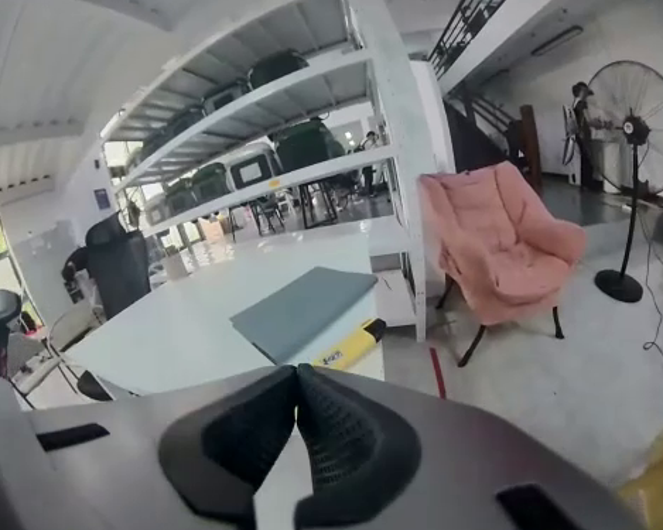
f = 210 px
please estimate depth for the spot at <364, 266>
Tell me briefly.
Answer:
In this image, the depth of the spot at <364, 266> is roughly 47.8 centimetres.
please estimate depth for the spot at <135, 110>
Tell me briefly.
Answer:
In this image, the depth of the spot at <135, 110> is roughly 92.5 centimetres.
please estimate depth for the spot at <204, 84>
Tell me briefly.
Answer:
In this image, the depth of the spot at <204, 84> is roughly 107.6 centimetres.
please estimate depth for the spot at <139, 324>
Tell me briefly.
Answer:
In this image, the depth of the spot at <139, 324> is roughly 44.9 centimetres.
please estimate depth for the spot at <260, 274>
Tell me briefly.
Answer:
In this image, the depth of the spot at <260, 274> is roughly 58.5 centimetres.
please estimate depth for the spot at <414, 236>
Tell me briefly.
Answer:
In this image, the depth of the spot at <414, 236> is roughly 101.5 centimetres.
